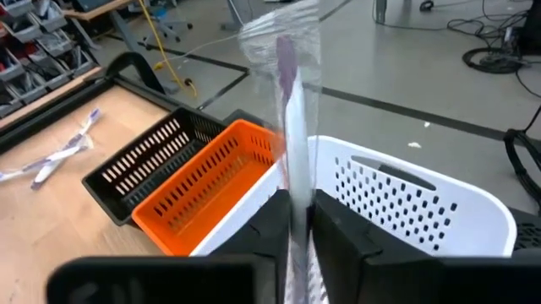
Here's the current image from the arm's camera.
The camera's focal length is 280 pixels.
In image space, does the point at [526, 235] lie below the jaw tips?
Yes.
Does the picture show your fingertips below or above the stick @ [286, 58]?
The fingertips appear below the stick @ [286, 58] in the picture.
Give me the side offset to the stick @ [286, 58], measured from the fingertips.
It comes to 0.5 cm left.
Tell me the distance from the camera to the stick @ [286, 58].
I'd say 10.2 cm.
